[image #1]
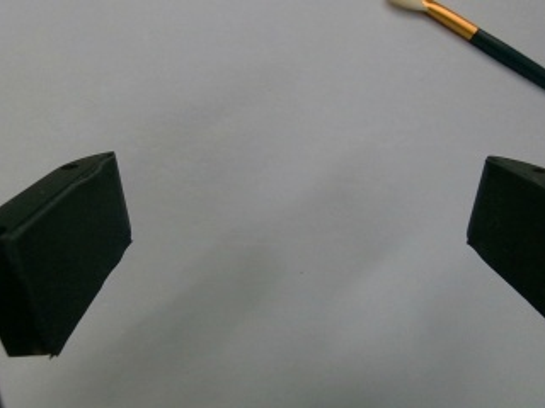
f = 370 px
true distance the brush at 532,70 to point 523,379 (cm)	15.8
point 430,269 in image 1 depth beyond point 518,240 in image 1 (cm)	7.5
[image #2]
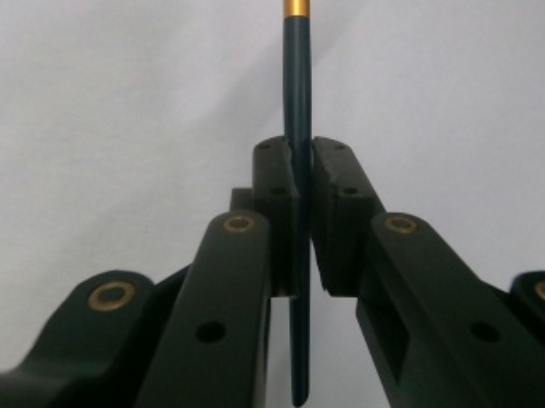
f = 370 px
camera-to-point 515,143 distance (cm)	17.4
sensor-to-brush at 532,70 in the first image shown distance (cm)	19.6
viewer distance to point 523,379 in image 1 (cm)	13.9
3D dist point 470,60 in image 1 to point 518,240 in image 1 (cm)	16.0
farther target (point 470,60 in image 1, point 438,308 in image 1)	point 470,60 in image 1
